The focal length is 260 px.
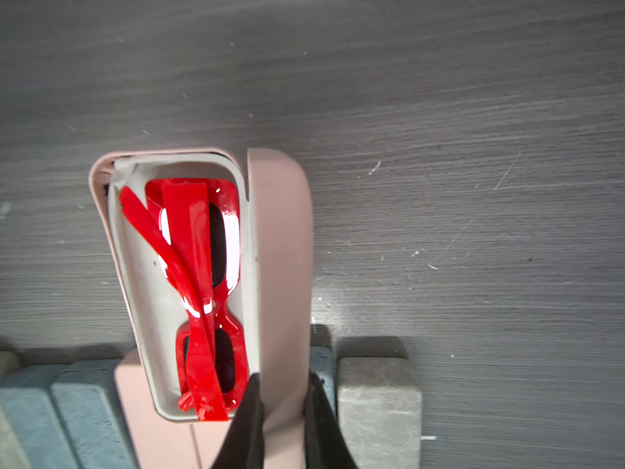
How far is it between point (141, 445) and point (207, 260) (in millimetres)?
258

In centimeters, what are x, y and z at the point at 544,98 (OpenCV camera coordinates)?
(15.2, -8.4, 18.7)

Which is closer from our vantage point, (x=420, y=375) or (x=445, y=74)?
(x=445, y=74)

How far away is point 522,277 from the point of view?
0.710 feet

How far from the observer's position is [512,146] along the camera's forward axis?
0.640ft

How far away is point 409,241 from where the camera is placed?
0.709 feet

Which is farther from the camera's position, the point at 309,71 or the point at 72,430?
the point at 72,430

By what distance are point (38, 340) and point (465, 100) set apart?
1.534 feet

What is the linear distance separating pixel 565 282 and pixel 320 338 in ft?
0.64

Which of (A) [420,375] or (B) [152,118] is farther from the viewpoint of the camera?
(A) [420,375]

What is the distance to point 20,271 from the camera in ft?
0.83

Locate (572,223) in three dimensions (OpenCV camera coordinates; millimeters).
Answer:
(185, -7, 205)

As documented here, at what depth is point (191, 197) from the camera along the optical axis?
0.12 metres

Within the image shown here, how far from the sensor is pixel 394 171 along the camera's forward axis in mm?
204

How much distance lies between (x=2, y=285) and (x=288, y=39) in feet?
1.23

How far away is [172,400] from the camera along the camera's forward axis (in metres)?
0.15

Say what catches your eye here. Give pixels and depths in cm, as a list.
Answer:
- counter (496,203): 20.5 cm

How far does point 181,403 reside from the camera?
149 mm
